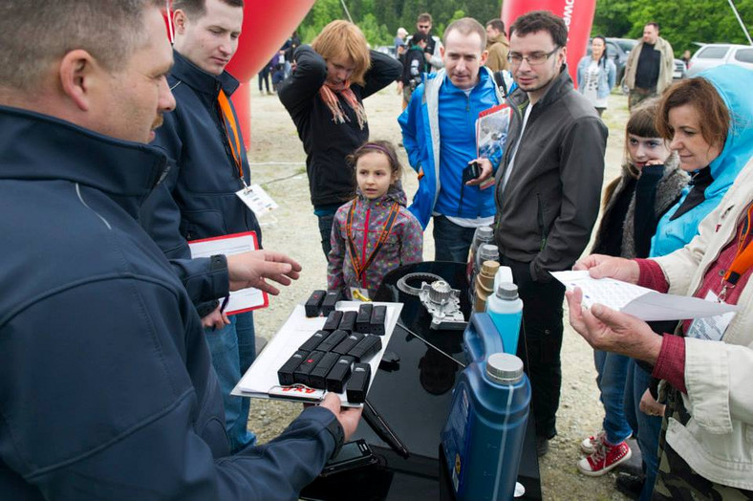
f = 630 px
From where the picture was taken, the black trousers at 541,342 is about 2.40 m away.
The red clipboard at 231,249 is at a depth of 2.05 m.
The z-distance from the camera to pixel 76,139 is 1.08 m.
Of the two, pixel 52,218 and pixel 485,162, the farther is pixel 485,162.
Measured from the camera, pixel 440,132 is 3.09 m away.
